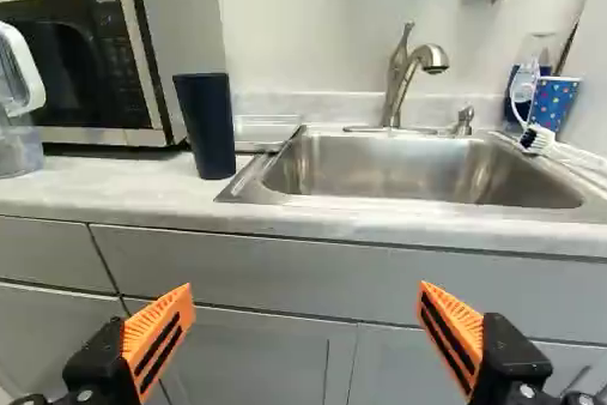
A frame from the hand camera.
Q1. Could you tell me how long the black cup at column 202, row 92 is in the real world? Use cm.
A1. around 16.7 centimeters

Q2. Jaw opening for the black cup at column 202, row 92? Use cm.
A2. around 7.5 centimeters

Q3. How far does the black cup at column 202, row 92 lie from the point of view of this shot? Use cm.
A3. around 44.0 centimeters

